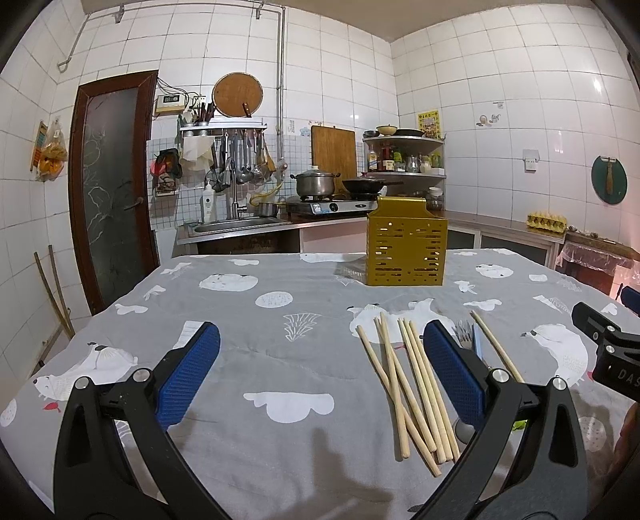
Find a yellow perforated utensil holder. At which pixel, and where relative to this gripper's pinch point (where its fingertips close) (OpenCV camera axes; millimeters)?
(405,250), offset (156, -42, 301)

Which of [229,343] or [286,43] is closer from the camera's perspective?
[229,343]

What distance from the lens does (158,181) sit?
1154mm

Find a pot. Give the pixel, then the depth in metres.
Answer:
[316, 184], 1.463 metres

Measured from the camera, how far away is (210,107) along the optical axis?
1306mm

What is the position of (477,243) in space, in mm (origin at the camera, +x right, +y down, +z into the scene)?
(953, -72, 1285)

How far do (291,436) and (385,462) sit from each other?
0.075 metres

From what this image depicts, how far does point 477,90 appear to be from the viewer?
4.628 ft

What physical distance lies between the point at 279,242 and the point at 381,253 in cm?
93.3

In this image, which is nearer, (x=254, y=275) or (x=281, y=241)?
(x=254, y=275)

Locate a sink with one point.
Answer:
(236, 224)

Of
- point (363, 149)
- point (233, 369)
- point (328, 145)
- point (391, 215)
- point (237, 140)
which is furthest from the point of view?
point (363, 149)

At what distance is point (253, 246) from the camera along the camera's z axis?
121.8cm

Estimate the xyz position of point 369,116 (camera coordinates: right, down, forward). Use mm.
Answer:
(462, -1296, 2025)

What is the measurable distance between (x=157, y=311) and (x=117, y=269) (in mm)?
1440

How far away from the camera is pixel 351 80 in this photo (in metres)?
1.849

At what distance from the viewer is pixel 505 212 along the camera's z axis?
1.524 m

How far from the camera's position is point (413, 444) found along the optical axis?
0.451 ft

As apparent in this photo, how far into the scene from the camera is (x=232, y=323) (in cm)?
32.1

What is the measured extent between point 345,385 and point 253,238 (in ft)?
3.556
